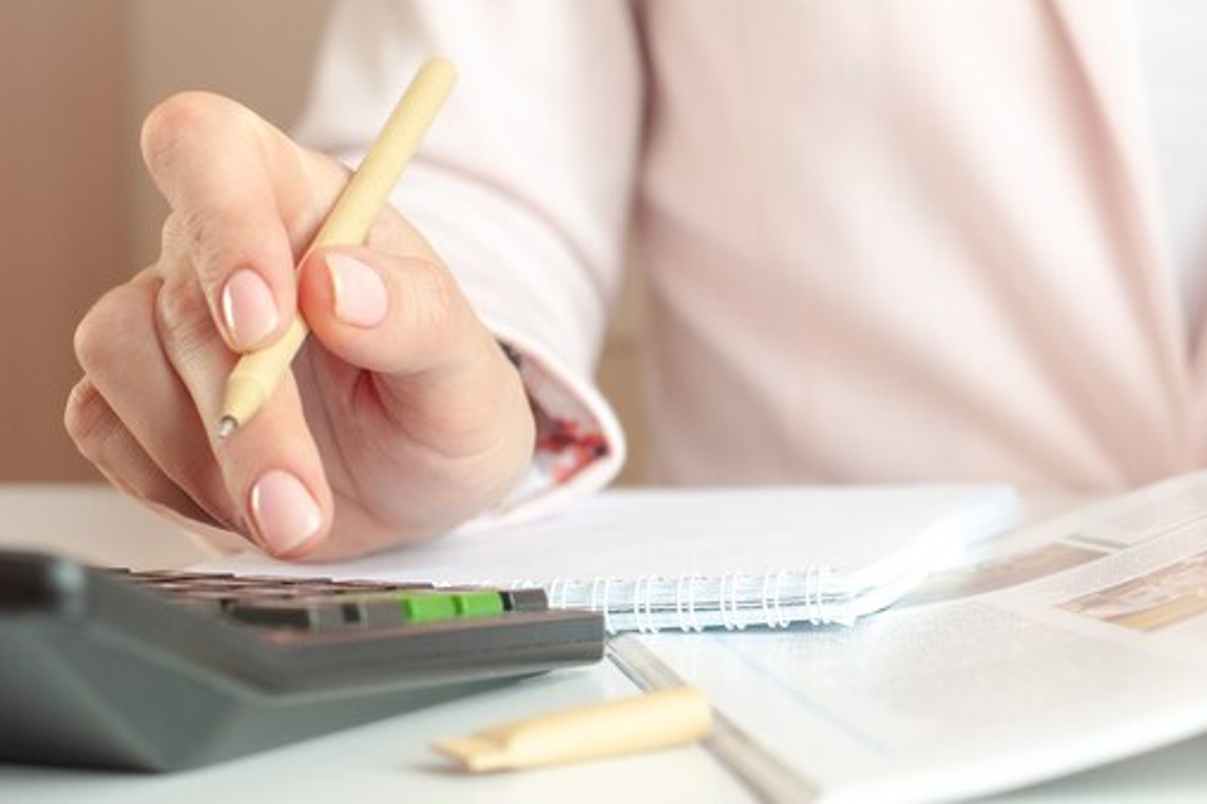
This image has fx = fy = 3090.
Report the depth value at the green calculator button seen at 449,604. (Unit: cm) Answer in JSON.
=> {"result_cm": 58.5}
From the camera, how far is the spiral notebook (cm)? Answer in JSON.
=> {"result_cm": 71.8}
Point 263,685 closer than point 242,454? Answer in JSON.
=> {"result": true}
